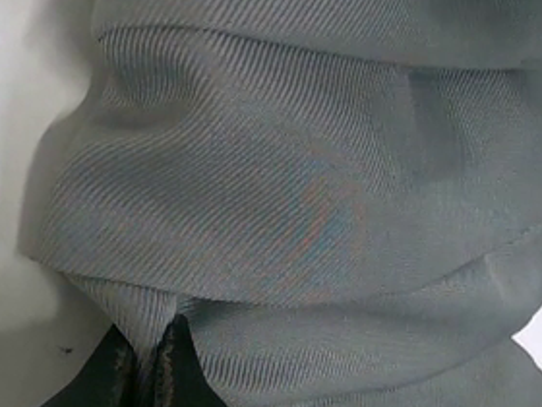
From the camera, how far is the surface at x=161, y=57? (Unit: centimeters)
About 12.9 cm from the camera.
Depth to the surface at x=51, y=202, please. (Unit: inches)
I'd say 5.1 in.
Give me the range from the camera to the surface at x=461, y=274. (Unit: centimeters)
It's about 18.7 cm away.
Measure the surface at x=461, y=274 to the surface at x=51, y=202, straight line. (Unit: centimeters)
10.2 cm
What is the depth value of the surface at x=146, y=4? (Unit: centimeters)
Around 12.7 cm.
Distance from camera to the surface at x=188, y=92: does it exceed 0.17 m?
No
